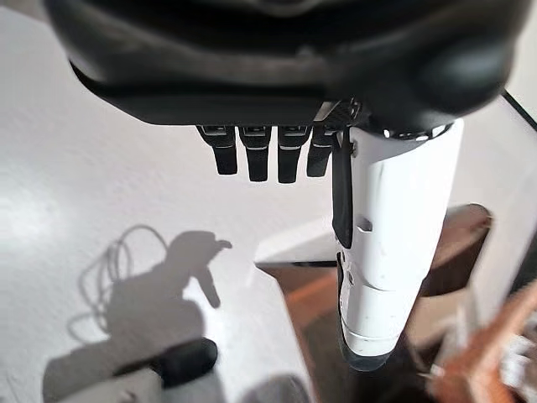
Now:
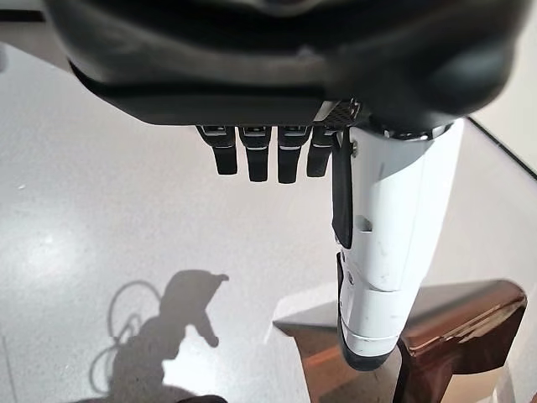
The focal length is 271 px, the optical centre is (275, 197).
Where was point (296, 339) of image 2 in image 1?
[278, 278]
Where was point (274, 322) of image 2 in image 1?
[256, 263]
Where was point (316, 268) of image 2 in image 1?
[295, 210]
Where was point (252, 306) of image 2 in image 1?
[232, 253]
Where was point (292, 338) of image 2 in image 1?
[273, 278]
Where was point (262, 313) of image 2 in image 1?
[243, 257]
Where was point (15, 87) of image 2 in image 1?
out of view
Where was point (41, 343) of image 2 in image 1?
[15, 308]
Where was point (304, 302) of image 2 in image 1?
[285, 244]
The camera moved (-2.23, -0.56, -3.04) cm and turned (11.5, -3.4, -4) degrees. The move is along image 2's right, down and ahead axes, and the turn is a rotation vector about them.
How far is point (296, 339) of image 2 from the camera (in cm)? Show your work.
Same point in image 1: (278, 278)
Lens distortion: small
With the camera's turn undone = (278, 278) rotated by (-11.5, 3.4, 4) degrees = (287, 343)
Disparity in x = 287 - 296 = -9 px, too small to triangulate
Depth: about 59.9 cm
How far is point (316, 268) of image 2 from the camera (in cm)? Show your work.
Same point in image 1: (295, 210)
Lens distortion: small
With the camera's turn undone = (295, 210) rotated by (-11.5, 3.4, 4) degrees = (309, 268)
Disparity in x = 309 - 316 = -7 px, too small to triangulate
Depth: about 72.3 cm
